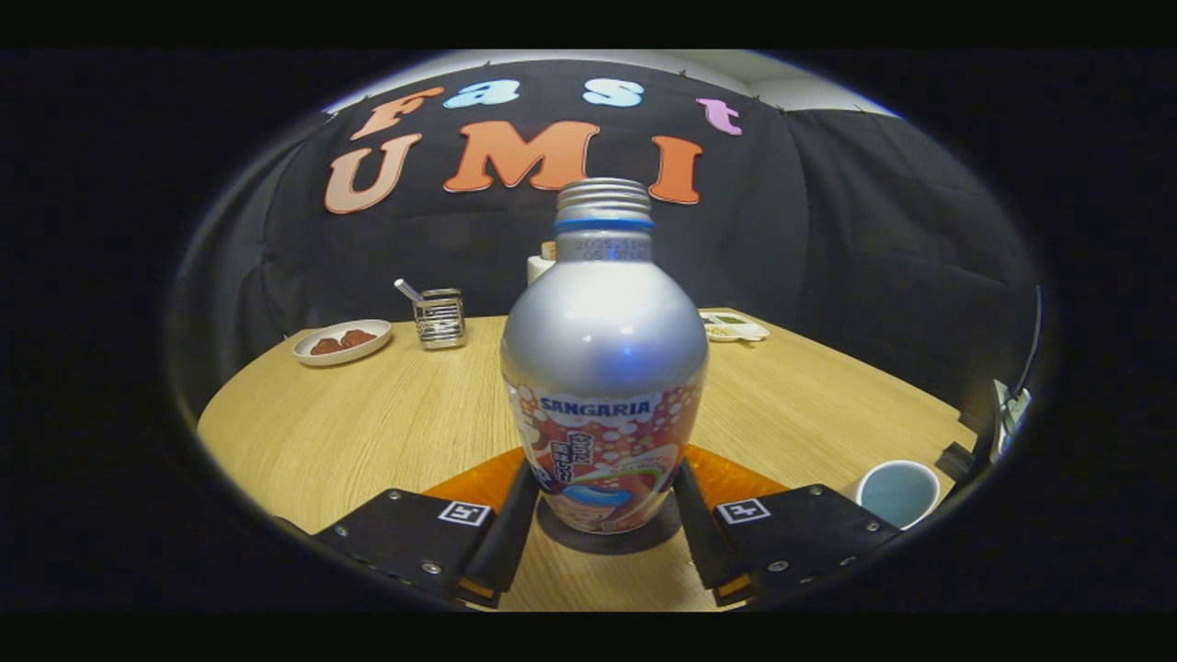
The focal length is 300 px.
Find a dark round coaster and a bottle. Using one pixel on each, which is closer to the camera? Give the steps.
Dark round coaster: at (614, 543), depth ≈ 12.6 cm
Bottle: at (602, 350), depth ≈ 7.4 cm
Comparison: 7.4 < 12.6
Closer: bottle
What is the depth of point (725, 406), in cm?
27.2
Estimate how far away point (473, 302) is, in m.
0.618
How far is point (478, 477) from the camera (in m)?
0.102
